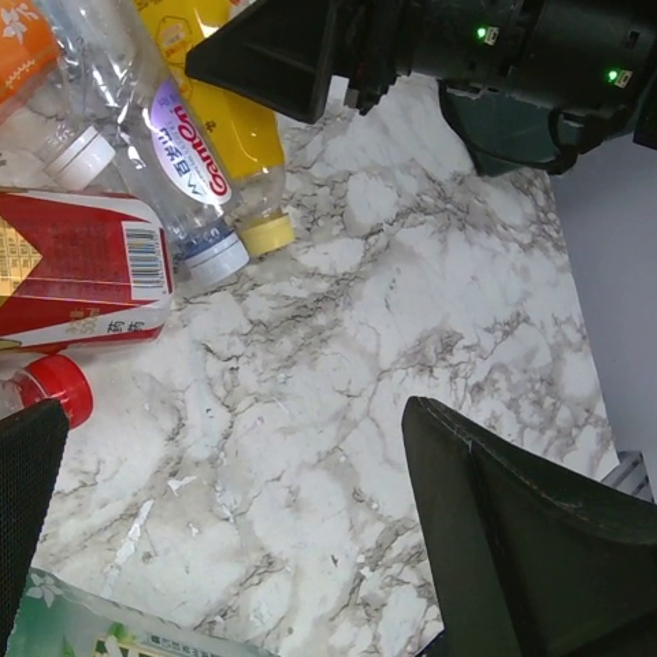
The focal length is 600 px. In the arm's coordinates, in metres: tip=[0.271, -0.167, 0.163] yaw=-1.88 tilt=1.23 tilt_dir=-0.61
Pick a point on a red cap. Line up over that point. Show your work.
Red cap: pixel (52, 379)
Where the gripper would land: (15, 442)
Offset right in the picture: about -0.003 m
Offset up in the picture: about 0.022 m
Picture right, in the arm's axes = (cos(yaw), sin(yaw)) = (cos(-1.88), sin(-1.88)) = (-0.304, -0.953)
Picture up, in the arm's axes = (-sin(yaw), cos(yaw)) = (0.953, -0.304)
Move = offset right * picture right + offset up * picture up = -0.003 * (-0.304, -0.953) + 0.022 * (0.953, -0.304) = (0.022, -0.004) m
Target = tip + move = (0.271, -0.167) + (0.022, -0.004) = (0.293, -0.171) m
Length of the move = sqrt(0.022^2 + (-0.004)^2) = 0.022 m
Lined up to begin with (within 0.02 m)? 0.022 >= 0.02, so no
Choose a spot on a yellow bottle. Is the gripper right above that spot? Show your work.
Yellow bottle: pixel (237, 122)
Where the gripper would land: (15, 442)
Offset right in the picture: about 0.089 m
Offset up in the picture: about 0.176 m
Picture right, in the arm's axes = (cos(yaw), sin(yaw)) = (cos(-1.88), sin(-1.88)) = (-0.304, -0.953)
Picture up, in the arm's axes = (-sin(yaw), cos(yaw)) = (0.953, -0.304)
Move = offset right * picture right + offset up * picture up = 0.089 * (-0.304, -0.953) + 0.176 * (0.953, -0.304) = (0.141, -0.138) m
Target = tip + move = (0.271, -0.167) + (0.141, -0.138) = (0.412, -0.305) m
Length of the move = sqrt(0.141^2 + (-0.138)^2) = 0.197 m
Lined up (within 0.02 m)? 0.197 >= 0.02, so no
